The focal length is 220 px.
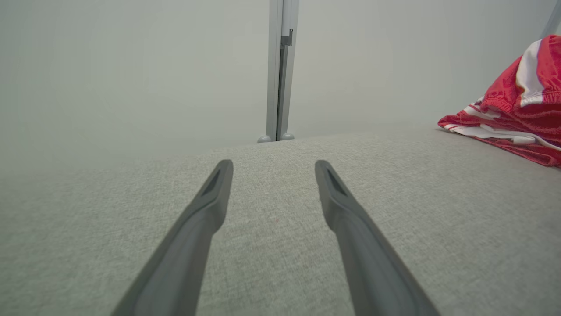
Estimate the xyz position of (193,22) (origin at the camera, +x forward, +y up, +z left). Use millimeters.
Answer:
(427, 261, 174)

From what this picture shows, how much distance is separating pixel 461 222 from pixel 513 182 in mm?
111

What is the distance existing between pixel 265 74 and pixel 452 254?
490 millimetres

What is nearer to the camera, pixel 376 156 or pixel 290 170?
pixel 290 170

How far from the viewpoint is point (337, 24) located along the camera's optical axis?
1.719 feet

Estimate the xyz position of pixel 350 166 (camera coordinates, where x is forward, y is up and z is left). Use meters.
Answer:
(0.233, -0.017, -0.077)

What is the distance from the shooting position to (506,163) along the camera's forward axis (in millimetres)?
245

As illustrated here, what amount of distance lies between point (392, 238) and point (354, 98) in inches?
22.34

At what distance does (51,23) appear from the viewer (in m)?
0.354

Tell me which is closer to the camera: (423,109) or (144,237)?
(144,237)

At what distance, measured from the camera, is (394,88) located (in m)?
0.678

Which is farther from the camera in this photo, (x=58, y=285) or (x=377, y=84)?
(x=377, y=84)

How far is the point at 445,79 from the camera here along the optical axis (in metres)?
0.729

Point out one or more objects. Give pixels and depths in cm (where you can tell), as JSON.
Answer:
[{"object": "grey metal post", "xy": [280, 70], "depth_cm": 55.6}, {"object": "garment", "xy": [522, 118]}]

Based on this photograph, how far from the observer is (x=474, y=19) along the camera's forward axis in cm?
64.5

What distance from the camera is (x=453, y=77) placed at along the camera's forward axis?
73.7cm

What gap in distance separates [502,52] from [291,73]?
0.851 metres

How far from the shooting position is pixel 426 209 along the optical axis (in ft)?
0.563
